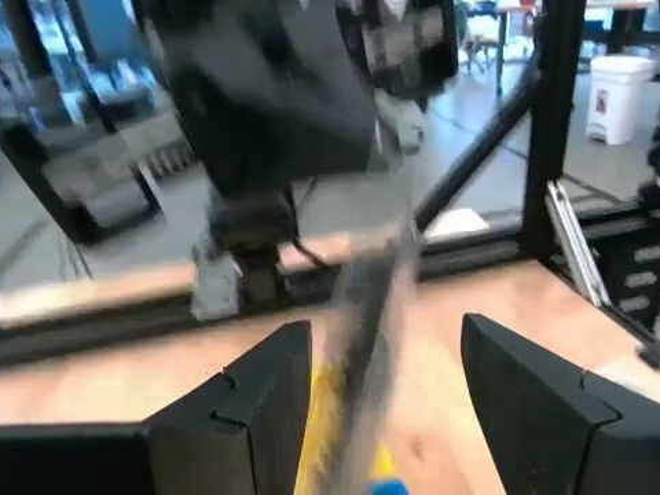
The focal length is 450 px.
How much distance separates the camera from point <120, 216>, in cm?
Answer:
Depth: 17.3 cm.
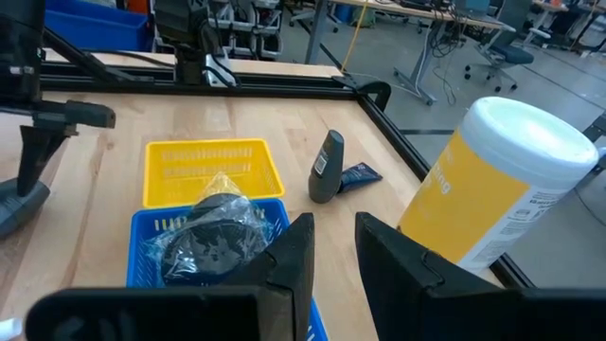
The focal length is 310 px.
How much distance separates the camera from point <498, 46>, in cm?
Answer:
Depth: 343.9 cm.
